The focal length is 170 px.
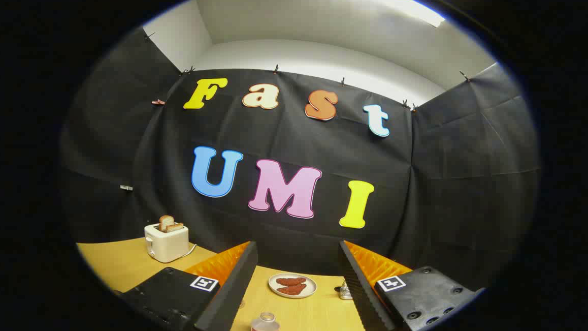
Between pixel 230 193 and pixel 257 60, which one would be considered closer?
pixel 230 193

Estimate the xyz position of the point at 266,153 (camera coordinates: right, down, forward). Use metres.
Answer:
(-0.148, -0.073, 0.883)

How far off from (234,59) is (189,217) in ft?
4.950

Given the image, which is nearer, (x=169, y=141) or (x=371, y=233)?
(x=371, y=233)

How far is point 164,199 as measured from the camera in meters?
0.831

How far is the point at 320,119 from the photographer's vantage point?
936 mm

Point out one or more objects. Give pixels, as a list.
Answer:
- wooden desk (119, 263)
- ceiling light (393, 3)
- toaster (166, 242)

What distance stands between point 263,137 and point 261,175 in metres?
0.243

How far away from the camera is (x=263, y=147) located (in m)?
0.891

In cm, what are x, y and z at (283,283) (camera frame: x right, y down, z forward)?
(-5.1, 52.9, 49.7)

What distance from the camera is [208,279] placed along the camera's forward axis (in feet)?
0.198

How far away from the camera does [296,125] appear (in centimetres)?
92.2

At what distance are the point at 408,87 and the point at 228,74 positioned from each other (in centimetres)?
156.9

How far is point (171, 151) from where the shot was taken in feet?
2.940

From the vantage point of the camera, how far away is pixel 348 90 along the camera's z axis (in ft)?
3.277

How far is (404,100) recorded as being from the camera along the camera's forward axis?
106.5 centimetres

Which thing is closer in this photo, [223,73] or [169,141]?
[169,141]

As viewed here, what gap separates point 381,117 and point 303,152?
0.601 meters
